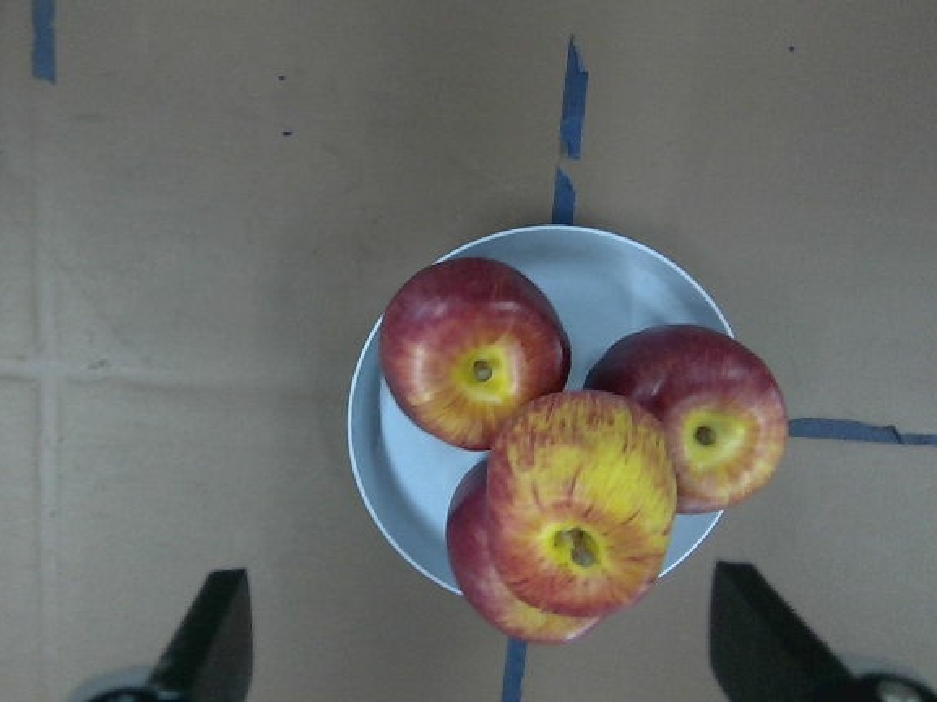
Aim at the apple at (715, 397) image vertical direction	up
the apple at (715, 397) side relative to gripper (left/right)	right
